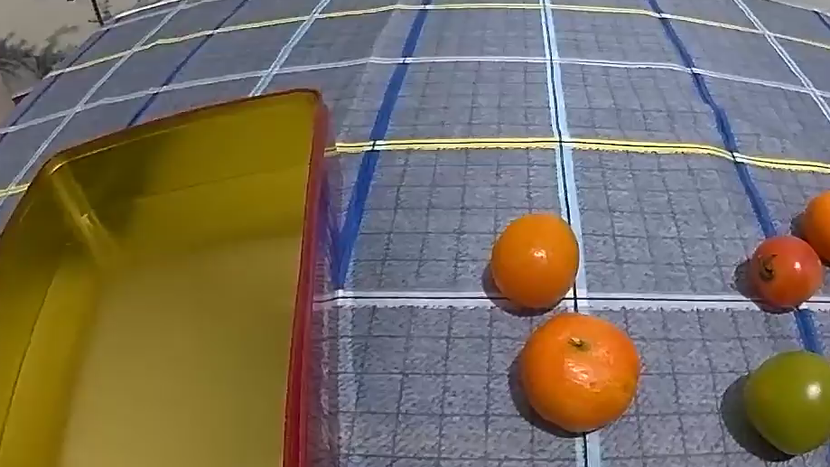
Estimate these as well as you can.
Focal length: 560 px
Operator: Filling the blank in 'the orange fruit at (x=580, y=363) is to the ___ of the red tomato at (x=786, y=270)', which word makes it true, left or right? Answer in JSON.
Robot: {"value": "left"}
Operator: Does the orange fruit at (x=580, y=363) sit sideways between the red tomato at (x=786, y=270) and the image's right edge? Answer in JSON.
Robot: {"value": "no"}
